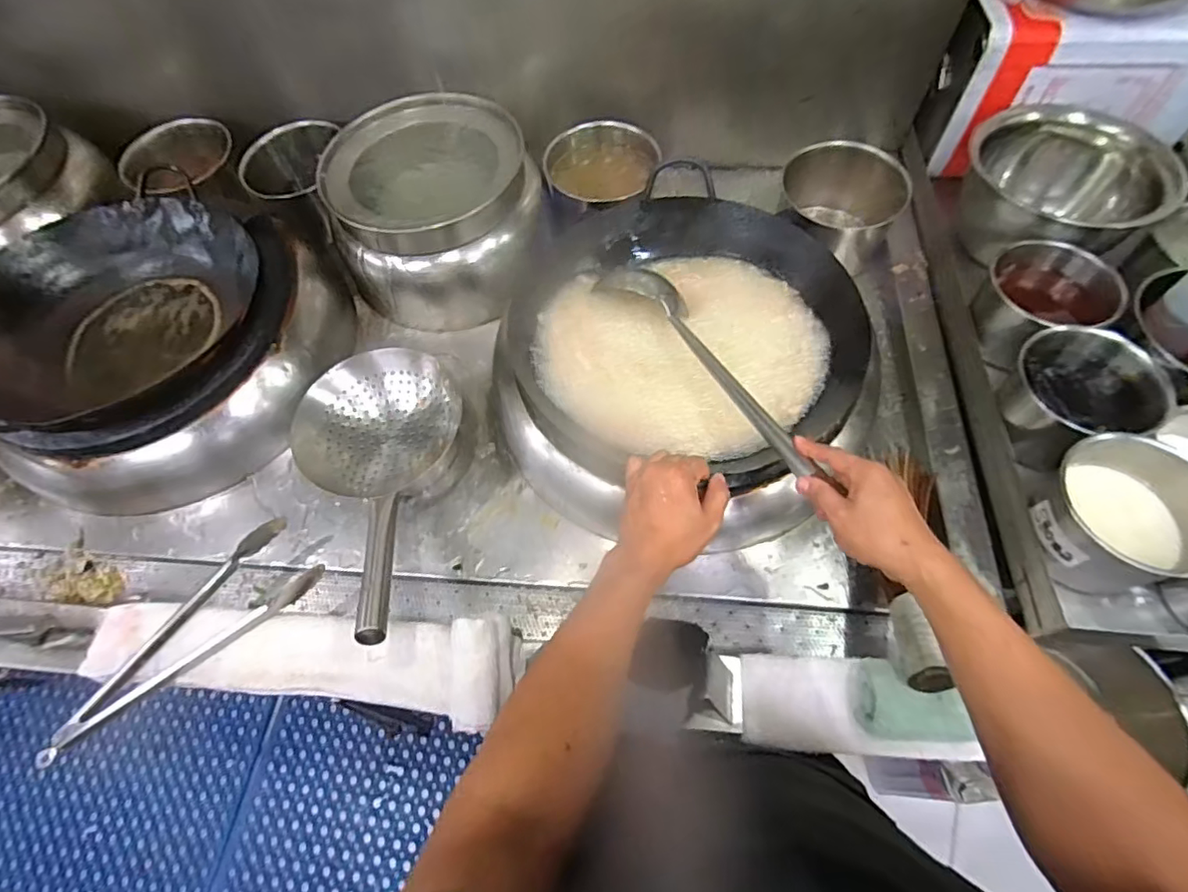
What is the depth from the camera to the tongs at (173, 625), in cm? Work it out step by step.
Edges: (36, 767), (323, 565)
True size across the line of sight ≈ 42.9 cm
Size in the image = √((323 - 36)² + (767 - 565)²) = 351 px
Focal length ≈ 570 px
Depth = focal length × true size / size in the image = 570 × 42.9 / 351 = 69.7 cm
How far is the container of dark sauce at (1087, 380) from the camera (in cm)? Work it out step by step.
Edges: (999, 389), (1176, 401)
True size across the line of sight ≈ 21.1 cm
Size in the image = √((1176 - 999)² + (401 - 389)²) = 177 px
Depth = focal length × true size / size in the image = 570 × 21.1 / 177 = 67.9 cm
